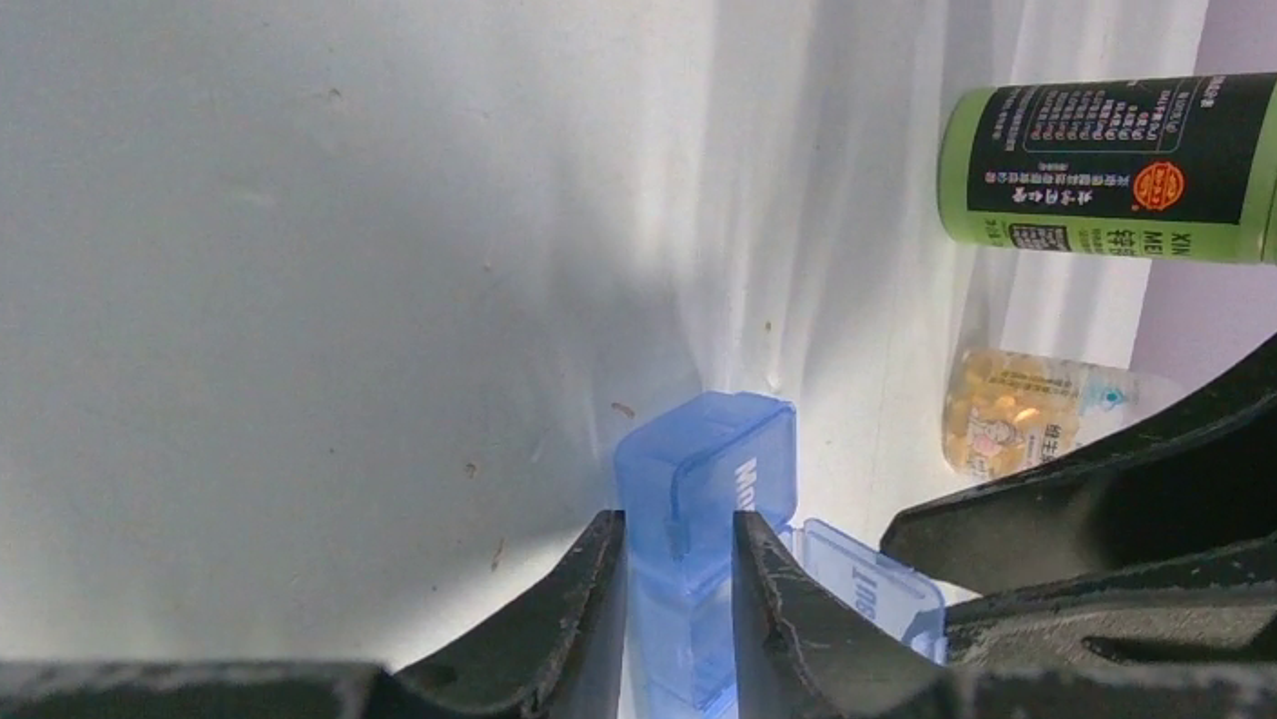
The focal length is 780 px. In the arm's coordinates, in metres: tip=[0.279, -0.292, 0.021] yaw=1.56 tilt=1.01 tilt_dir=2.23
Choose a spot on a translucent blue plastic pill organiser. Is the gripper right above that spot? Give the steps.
Translucent blue plastic pill organiser: pixel (710, 462)
Going straight down, the gripper lands at: (681, 534)
Gap right in the picture ≈ 0.002 m
Gap up in the picture ≈ 0.015 m
Picture right, in the arm's axes = (cos(yaw), sin(yaw)) = (cos(1.56), sin(1.56)) = (0.011, 1.000)
Picture up, in the arm's axes = (-sin(yaw), cos(yaw)) = (-1.000, 0.011)
Move = gap right * picture right + gap up * picture up = 0.002 * (0.011, 1.000) + 0.015 * (-1.000, 0.011) = (-0.015, 0.002) m
Target = tip + move = (0.279, -0.292) + (-0.015, 0.002) = (0.264, -0.290) m
Length of the move = sqrt((-0.015)^2 + 0.002^2) = 0.015 m
Lined up (within 0.02 m)? 0.015 < 0.02, so yes
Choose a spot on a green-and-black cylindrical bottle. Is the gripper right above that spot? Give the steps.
Green-and-black cylindrical bottle: pixel (1167, 166)
Going straight down, the gripper lands at: (681, 534)
Gap right in the picture ≈ 0.144 m
Gap up in the picture ≈ 0.068 m
Picture right, in the arm's axes = (cos(yaw), sin(yaw)) = (cos(1.56), sin(1.56)) = (0.011, 1.000)
Picture up, in the arm's axes = (-sin(yaw), cos(yaw)) = (-1.000, 0.011)
Move = gap right * picture right + gap up * picture up = 0.144 * (0.011, 1.000) + 0.068 * (-1.000, 0.011) = (-0.066, 0.145) m
Target = tip + move = (0.279, -0.292) + (-0.066, 0.145) = (0.213, -0.147) m
Length of the move = sqrt((-0.066)^2 + 0.145^2) = 0.159 m
Lined up (within 0.02 m)? 0.159 >= 0.02, so no
